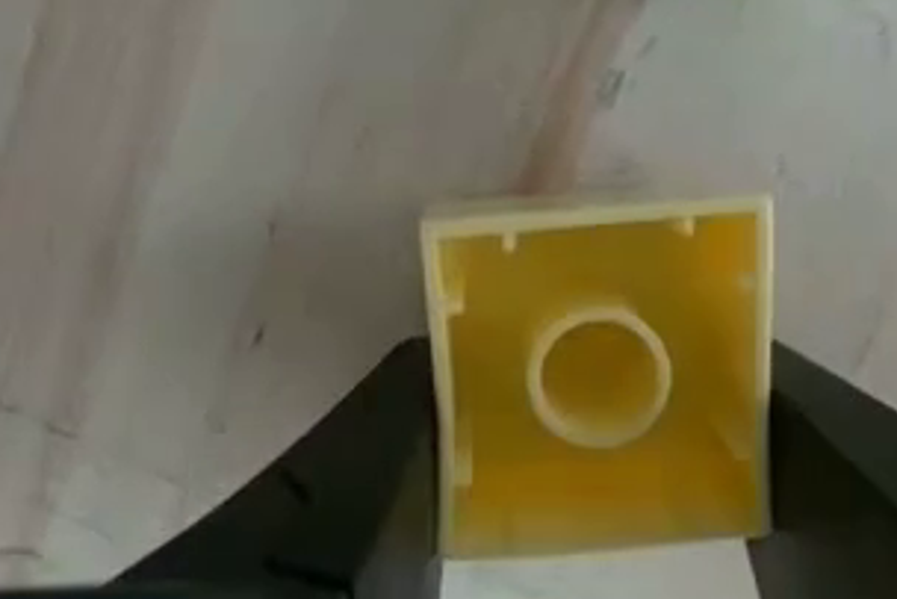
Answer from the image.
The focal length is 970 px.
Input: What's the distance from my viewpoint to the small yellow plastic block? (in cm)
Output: The distance from the camera to the small yellow plastic block comes out to 8.7cm.
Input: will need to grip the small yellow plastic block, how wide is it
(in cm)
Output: The span of the small yellow plastic block from edge to edge is 3.0cm.
